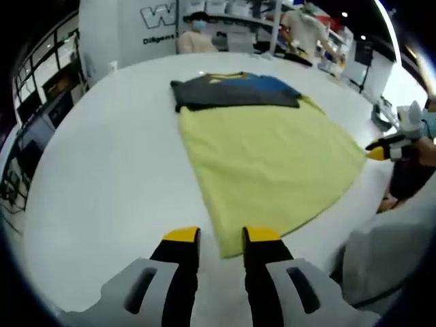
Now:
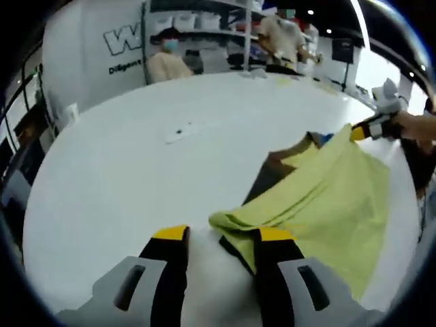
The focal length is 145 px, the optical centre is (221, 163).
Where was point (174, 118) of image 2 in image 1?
[178, 70]
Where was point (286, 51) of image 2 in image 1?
[302, 42]
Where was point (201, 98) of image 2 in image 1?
[202, 63]
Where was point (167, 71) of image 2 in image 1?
[194, 47]
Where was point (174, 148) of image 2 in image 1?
[171, 79]
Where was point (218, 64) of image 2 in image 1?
[244, 47]
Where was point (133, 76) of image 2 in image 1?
[165, 48]
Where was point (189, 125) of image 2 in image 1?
[184, 73]
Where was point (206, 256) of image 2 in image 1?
[161, 101]
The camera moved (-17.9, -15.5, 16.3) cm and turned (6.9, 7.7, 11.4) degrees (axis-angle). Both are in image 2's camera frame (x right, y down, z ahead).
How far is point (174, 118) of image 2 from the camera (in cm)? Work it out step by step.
In image 1: (178, 70)
Lens distortion: too large to triangulate
Estimated depth ≈ 29.6 cm
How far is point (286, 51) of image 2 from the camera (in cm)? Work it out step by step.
In image 1: (302, 42)
Lens distortion: too large to triangulate
Estimated depth ≈ 94.9 cm
